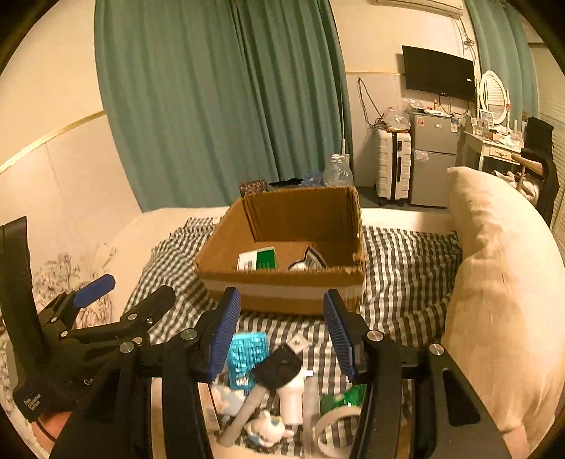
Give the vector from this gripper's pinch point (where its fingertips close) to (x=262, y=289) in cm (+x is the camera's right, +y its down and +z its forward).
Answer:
(-2.0, 3.4, 20.2)

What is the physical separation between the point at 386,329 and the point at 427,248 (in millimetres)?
234

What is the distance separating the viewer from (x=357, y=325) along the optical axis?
0.277 feet

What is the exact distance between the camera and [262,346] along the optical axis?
32.0cm

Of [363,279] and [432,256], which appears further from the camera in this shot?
[432,256]

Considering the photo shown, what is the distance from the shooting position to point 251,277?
0.321 metres

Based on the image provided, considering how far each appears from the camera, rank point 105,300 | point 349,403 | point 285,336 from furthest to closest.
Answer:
point 105,300
point 285,336
point 349,403

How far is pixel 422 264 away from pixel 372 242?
0.445 ft

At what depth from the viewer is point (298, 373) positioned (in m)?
0.287

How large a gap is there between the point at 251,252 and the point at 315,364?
277 mm

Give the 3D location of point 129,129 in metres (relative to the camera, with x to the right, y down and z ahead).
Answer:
(-0.670, -0.527, 0.742)

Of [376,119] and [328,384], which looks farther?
[376,119]

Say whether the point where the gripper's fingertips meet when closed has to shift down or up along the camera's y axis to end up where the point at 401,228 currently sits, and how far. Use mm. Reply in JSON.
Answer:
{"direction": "up", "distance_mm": 77}

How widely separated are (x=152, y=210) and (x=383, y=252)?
103.6 centimetres

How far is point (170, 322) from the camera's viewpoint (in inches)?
15.82

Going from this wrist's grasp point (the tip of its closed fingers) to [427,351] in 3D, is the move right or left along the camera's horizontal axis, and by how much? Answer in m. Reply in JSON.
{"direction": "right", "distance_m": 0.059}

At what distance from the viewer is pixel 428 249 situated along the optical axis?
1.395 ft

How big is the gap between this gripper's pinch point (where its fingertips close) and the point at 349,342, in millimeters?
60

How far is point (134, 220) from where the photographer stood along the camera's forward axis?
34.96 inches

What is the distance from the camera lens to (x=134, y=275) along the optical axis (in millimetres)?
602

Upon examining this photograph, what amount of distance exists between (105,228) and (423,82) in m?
2.496

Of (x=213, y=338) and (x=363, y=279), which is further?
(x=363, y=279)

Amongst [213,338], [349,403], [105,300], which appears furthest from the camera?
[105,300]

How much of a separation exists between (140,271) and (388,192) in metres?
1.837

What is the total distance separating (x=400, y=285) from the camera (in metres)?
0.385

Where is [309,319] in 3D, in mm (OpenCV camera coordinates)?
(62, 141, 385)

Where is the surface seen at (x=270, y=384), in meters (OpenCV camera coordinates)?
(-0.007, 0.207, 0.274)
